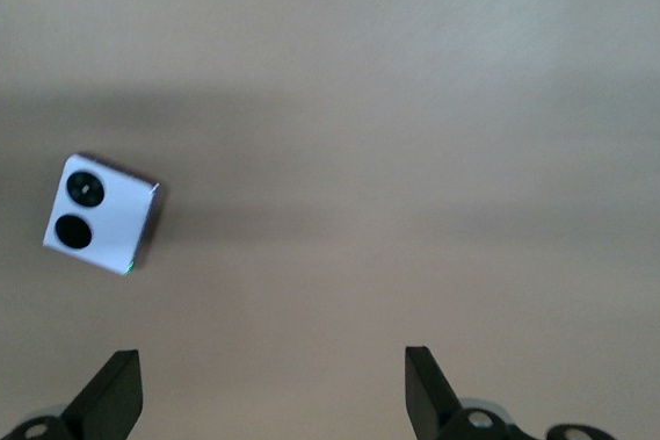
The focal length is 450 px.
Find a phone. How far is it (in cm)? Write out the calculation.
Position in the image: (98, 216)
Edges: (54, 197), (144, 230)
Apparent size = sqrt((144 - 54)^2 + (230 - 197)^2) = 96 px
True size: about 7.5 cm
Depth = focal length * true size / apparent size = 450 * 7.5 / 96 = 35.2 cm
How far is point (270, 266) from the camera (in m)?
0.390
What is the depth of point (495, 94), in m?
0.347
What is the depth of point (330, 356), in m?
0.414
